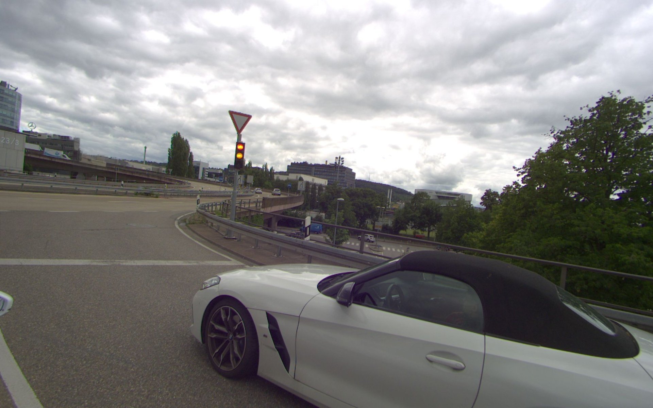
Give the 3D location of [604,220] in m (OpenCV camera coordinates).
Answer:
(11.08, 0.27, 13.46)

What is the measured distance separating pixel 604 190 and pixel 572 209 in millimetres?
2173

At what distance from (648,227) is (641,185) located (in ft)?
5.14

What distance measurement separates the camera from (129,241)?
908 cm

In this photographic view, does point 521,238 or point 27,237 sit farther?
point 521,238

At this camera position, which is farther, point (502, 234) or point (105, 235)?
point (502, 234)

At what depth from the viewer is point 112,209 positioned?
18.7 m

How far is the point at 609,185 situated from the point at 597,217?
2799mm

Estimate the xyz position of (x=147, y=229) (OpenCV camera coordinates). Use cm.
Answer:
(-658, 56, 1223)

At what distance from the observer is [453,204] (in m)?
61.8

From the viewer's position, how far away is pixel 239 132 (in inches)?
467

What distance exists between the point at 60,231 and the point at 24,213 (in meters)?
4.94

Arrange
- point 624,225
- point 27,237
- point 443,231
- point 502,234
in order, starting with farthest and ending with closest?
point 443,231 > point 502,234 > point 624,225 > point 27,237

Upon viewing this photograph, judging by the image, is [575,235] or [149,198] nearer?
[575,235]

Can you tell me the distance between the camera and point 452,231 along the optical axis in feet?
172

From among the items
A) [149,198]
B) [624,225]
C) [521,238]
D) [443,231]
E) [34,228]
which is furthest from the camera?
[443,231]

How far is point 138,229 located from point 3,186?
20.2 metres

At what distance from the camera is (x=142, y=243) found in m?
9.12

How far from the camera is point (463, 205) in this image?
6183cm

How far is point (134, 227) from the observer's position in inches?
488

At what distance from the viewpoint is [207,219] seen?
13.7m

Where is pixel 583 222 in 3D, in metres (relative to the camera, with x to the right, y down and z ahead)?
(10.46, 0.36, 13.76)

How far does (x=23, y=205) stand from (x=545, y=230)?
24400 mm
